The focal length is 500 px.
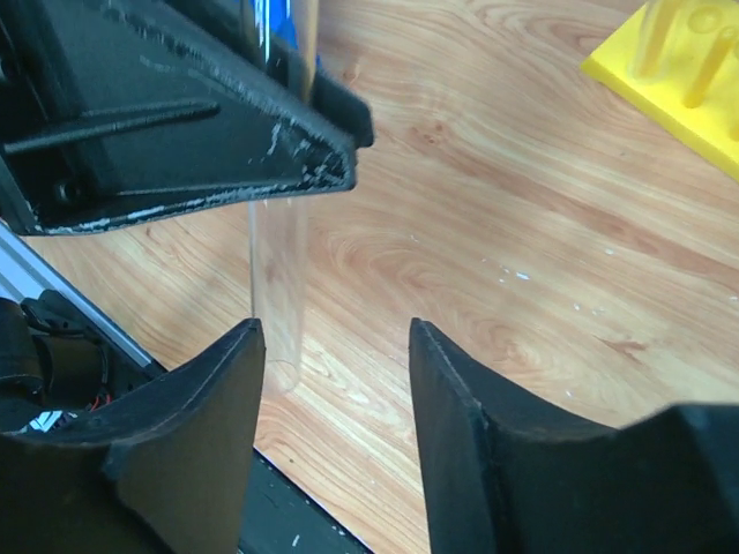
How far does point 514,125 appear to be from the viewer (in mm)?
354

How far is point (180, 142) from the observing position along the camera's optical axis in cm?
11.4

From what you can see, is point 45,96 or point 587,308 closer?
point 45,96

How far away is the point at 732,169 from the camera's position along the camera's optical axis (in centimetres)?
30.2

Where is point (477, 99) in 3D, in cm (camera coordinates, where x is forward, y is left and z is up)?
(36.5, -7.8, 12.9)

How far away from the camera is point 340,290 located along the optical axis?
1.229 feet

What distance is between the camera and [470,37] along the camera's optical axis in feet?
1.23

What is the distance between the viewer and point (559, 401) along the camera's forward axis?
12.45 inches

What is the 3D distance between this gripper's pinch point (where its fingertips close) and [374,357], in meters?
0.21

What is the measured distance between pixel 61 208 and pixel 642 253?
1.031 feet

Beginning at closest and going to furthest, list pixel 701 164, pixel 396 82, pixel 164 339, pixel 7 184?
pixel 7 184
pixel 701 164
pixel 396 82
pixel 164 339

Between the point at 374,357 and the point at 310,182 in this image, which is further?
the point at 374,357

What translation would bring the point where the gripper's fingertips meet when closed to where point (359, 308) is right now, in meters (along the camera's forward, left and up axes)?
(0.219, -0.008, -0.006)

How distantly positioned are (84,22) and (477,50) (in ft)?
1.07

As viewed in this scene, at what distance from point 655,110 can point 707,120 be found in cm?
2.8

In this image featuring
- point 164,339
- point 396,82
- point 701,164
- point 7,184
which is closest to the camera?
point 7,184

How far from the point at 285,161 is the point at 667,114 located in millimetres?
290

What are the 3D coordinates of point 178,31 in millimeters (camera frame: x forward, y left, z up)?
(98, 39, 50)

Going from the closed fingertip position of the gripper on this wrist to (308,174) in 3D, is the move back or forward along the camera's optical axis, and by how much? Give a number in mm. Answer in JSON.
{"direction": "back", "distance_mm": 31}

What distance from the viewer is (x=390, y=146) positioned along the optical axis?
0.38 meters

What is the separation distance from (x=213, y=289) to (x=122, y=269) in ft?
0.34

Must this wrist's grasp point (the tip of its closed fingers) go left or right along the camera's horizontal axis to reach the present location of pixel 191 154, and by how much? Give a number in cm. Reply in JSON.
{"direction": "left", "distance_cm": 2.6}

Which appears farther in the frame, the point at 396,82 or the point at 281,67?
the point at 396,82

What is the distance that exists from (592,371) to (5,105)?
0.32m

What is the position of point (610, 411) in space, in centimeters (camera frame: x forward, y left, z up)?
(30.7, -14.4, -8.1)

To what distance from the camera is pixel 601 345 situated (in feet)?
1.03

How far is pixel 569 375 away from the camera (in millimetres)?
317
